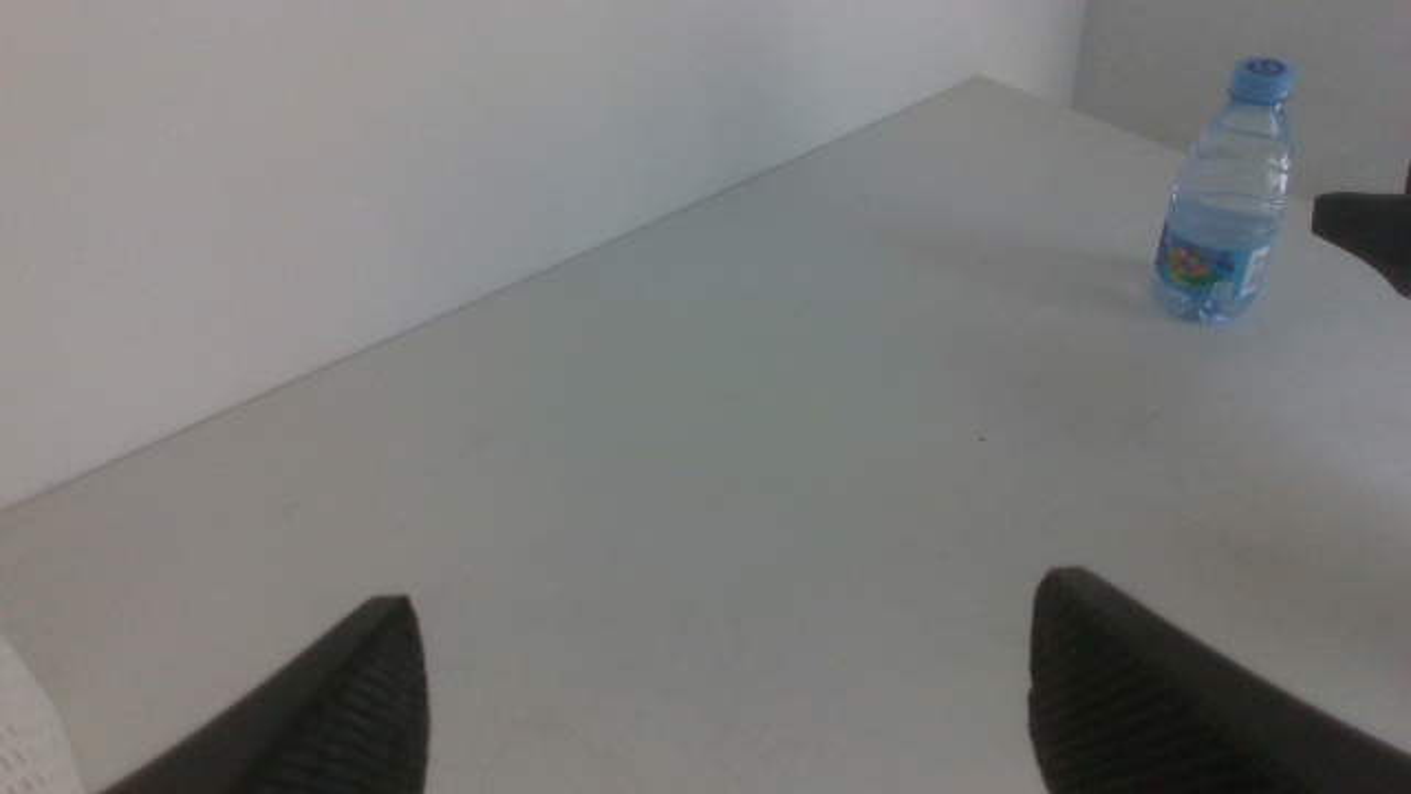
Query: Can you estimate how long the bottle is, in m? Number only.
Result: 0.164
